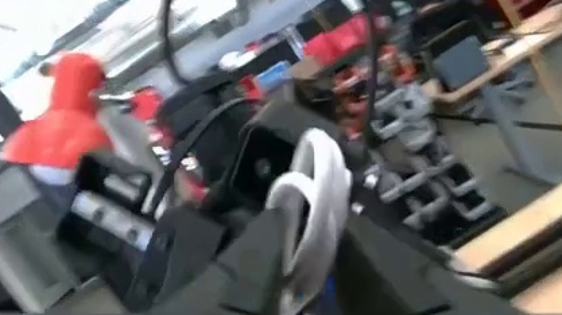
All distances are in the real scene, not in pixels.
I'd like to know the distance between the point at x=165, y=275 and the point at x=414, y=109.
The point at x=165, y=275 and the point at x=414, y=109 are 7.2 feet apart.
Tell which is farther away: the point at x=70, y=121 or the point at x=165, y=275.
Between the point at x=165, y=275 and the point at x=70, y=121, the one that lies farther from the camera is the point at x=70, y=121.
How long would a straight line from the point at x=423, y=230 to the point at x=70, y=121 be?
The distance from the point at x=423, y=230 to the point at x=70, y=121 is 7.1 feet.
From where the camera stands, is the point at x=431, y=146 or the point at x=263, y=244 closer?
For the point at x=431, y=146 versus the point at x=263, y=244, closer to the camera is the point at x=263, y=244.
